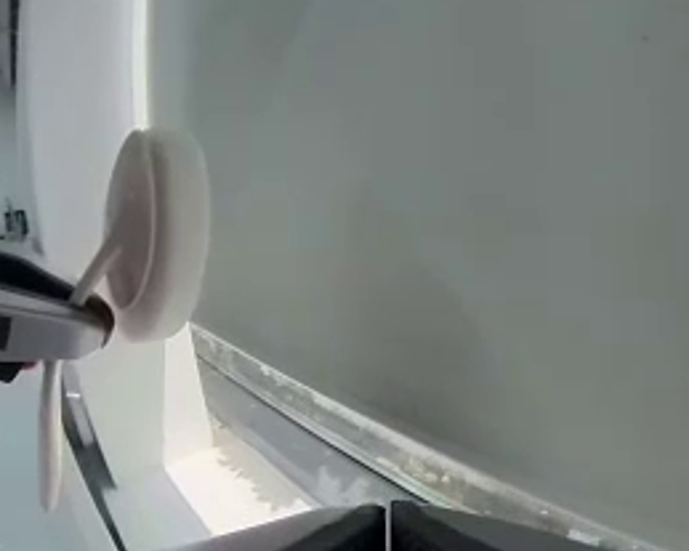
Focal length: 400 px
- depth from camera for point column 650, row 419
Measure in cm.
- 15.1 cm
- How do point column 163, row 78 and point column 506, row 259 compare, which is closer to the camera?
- Point column 506, row 259
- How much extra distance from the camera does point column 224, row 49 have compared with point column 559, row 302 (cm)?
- 19.6 cm
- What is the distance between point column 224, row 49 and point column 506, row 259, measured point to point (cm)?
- 35.0 cm
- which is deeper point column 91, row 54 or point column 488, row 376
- Point column 91, row 54
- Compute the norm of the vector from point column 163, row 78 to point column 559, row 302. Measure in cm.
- 57.0 cm
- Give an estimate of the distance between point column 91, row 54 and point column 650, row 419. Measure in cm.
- 78.1 cm
